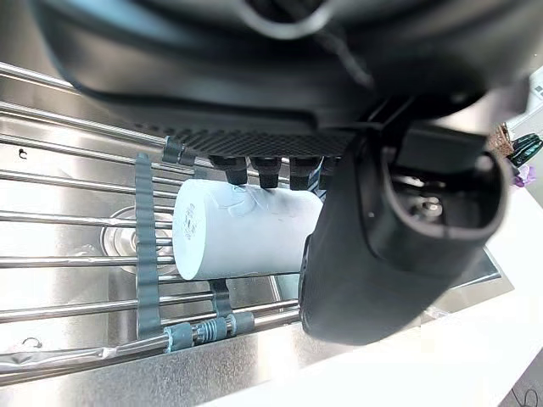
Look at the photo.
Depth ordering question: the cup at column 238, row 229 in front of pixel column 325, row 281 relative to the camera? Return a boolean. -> False
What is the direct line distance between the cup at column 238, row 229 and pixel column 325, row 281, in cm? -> Best guess: 8.2cm.
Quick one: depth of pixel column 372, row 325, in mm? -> I'd estimate 78mm.
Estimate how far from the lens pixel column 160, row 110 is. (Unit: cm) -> Pixel column 160, row 110 sits about 5.4cm away.
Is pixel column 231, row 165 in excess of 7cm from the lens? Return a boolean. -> True
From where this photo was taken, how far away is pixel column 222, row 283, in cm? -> Close to 18.7cm.
